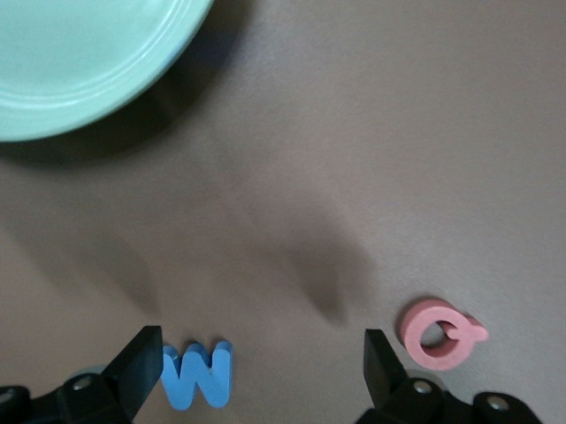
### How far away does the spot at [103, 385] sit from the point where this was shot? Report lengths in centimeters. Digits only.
10.4

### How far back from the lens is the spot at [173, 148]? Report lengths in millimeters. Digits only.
163

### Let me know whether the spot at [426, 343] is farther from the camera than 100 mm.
yes

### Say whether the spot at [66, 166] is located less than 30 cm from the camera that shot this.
yes

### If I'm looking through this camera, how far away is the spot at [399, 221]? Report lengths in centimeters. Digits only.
16.3

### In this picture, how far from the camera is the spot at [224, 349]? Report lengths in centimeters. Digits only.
17.1

